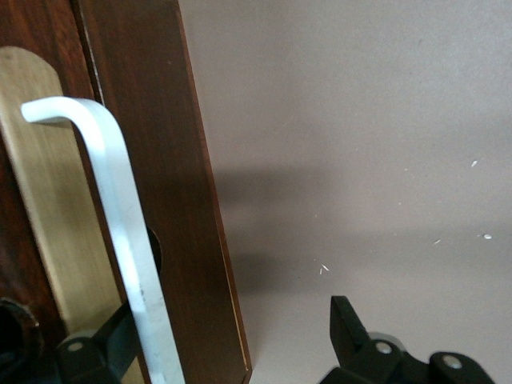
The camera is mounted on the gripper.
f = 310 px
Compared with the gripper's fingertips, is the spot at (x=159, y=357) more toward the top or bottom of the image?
Bottom.

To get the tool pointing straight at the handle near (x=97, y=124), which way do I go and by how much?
Left 4.6 centimetres / up 9.2 centimetres.

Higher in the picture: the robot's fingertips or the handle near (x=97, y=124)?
The handle near (x=97, y=124).

